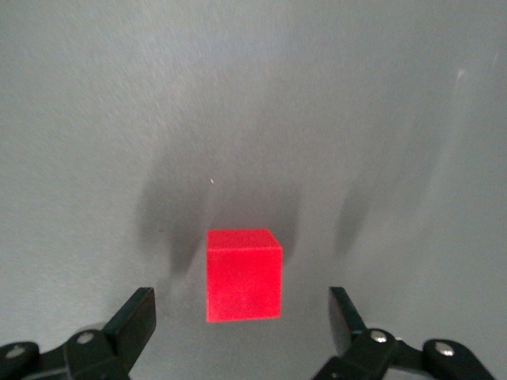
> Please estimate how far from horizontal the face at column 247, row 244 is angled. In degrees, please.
89
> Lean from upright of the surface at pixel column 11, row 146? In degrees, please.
90
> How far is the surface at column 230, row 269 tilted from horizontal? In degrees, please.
2
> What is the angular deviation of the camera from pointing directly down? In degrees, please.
10
